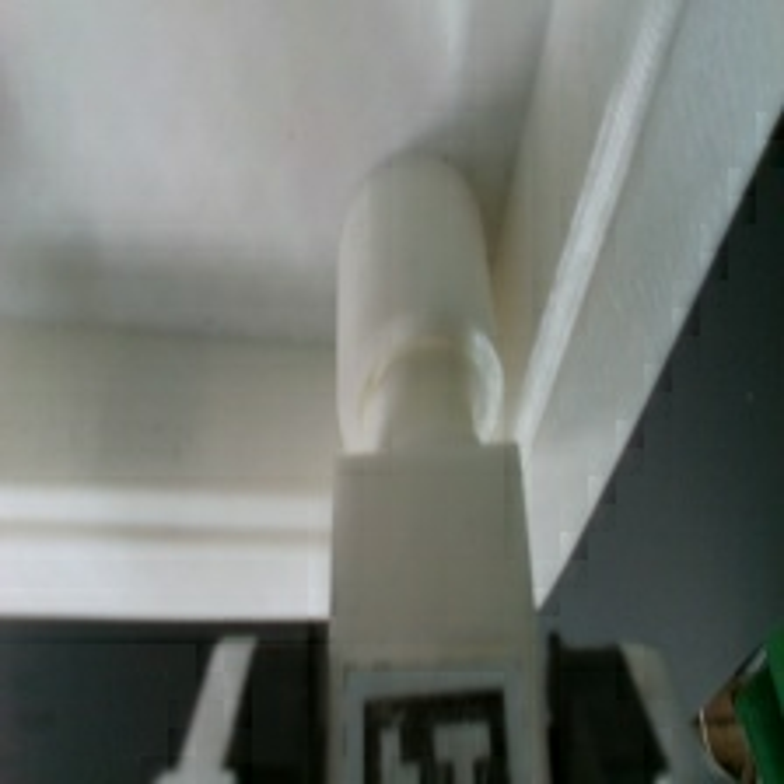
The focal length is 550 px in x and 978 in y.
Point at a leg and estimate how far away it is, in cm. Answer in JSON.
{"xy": [439, 386], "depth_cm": 8.6}
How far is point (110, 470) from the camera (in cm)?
11.6
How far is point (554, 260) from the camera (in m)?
0.10
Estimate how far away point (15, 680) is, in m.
0.21
